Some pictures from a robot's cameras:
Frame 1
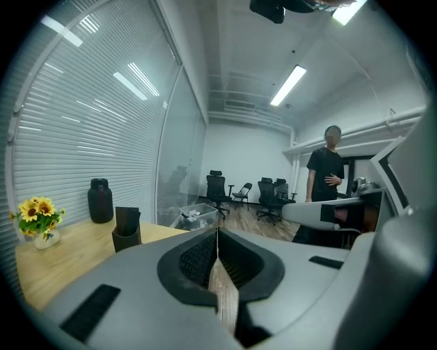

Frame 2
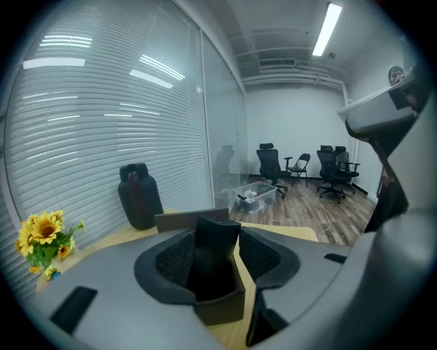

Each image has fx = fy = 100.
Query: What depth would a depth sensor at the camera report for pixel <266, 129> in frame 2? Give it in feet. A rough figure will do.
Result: About 8 feet.
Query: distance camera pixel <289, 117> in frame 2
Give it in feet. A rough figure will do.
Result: About 7 feet.
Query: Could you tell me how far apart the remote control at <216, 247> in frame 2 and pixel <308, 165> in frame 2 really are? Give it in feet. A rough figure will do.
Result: About 11 feet.
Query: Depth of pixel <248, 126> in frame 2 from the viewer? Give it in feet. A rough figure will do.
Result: About 9 feet.
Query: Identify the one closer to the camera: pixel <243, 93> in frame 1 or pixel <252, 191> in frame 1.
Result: Pixel <243, 93> in frame 1.
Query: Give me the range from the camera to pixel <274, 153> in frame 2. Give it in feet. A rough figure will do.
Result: About 7 feet.
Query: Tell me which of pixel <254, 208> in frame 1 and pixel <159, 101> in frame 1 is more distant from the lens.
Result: Pixel <254, 208> in frame 1.
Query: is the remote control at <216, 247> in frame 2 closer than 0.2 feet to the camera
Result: No.
